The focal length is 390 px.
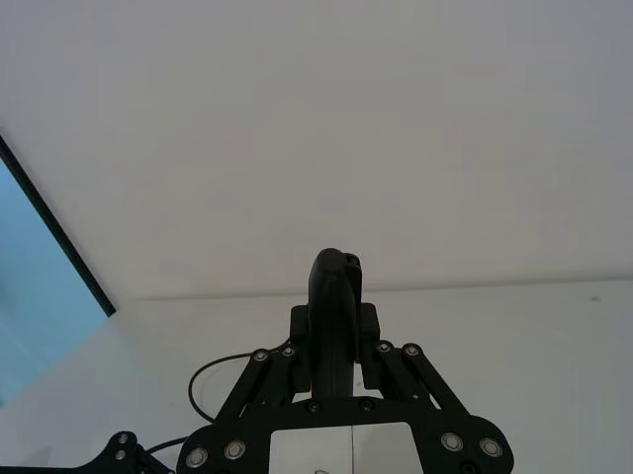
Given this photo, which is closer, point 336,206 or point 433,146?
point 433,146

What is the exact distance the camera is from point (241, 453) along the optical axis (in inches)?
3.89

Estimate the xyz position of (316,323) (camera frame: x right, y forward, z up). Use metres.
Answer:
(-0.001, 0.152, -0.034)

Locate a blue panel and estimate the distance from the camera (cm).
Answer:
[40,297], 92.9 cm

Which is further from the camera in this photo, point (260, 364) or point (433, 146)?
point (433, 146)

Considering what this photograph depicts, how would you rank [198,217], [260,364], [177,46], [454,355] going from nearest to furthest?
[260,364] < [454,355] < [177,46] < [198,217]

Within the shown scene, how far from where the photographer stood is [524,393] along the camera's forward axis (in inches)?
14.85

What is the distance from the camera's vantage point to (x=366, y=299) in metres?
0.58

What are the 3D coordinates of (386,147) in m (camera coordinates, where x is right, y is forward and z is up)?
(0.088, 0.506, 0.116)

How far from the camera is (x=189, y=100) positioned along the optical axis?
1.771 ft

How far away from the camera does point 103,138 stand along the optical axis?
23.98 inches

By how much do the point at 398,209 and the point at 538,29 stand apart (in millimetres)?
260

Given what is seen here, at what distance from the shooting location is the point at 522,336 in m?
0.45

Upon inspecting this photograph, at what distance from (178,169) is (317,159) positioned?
0.746ft

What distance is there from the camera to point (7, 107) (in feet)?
2.04

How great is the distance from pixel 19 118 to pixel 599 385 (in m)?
0.87

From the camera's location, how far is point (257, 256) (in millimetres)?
658

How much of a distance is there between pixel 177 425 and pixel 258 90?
42.9cm
